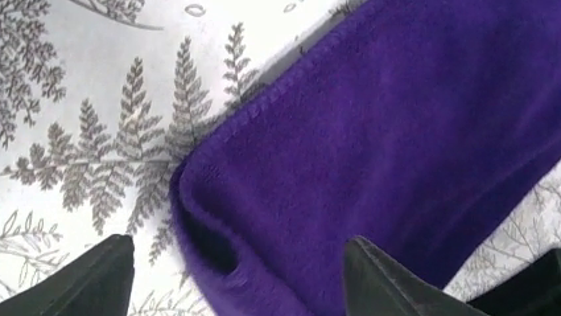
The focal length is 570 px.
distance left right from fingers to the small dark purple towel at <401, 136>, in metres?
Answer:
0.067 to the right
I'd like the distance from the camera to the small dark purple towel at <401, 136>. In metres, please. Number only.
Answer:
0.238
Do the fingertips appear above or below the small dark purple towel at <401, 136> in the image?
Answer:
below
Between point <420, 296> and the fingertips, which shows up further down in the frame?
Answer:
point <420, 296>
